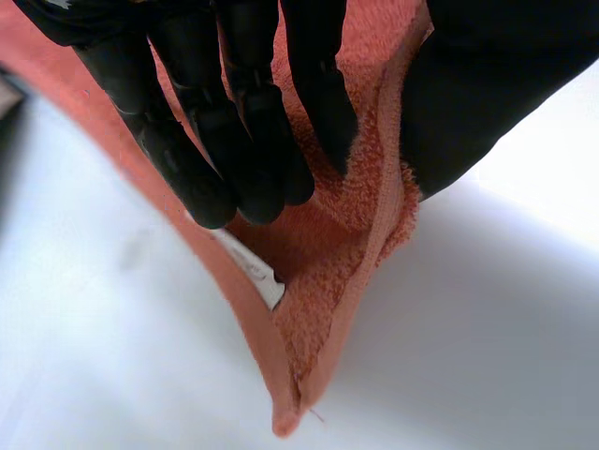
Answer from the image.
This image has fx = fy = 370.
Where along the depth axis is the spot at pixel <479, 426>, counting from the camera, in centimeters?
It's about 18.1 cm away.
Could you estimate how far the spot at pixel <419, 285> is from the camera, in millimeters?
Maybe 198 mm.
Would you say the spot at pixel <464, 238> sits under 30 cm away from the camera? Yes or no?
yes
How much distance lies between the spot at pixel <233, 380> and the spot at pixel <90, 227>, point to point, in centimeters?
~14.2 cm
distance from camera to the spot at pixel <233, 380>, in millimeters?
Depth: 212 mm.
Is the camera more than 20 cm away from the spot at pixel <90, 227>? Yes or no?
yes
